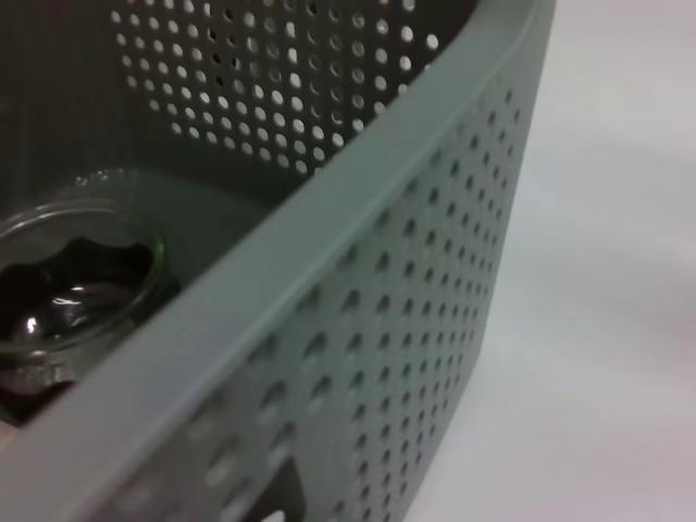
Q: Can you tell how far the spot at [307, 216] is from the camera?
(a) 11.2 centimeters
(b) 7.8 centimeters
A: b
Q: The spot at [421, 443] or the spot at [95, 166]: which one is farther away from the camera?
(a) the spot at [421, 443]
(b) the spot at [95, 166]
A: b
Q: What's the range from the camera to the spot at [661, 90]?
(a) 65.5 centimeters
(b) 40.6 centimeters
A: b
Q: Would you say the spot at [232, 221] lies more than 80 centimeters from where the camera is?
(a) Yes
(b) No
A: b
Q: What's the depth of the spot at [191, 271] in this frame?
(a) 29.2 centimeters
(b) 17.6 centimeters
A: a
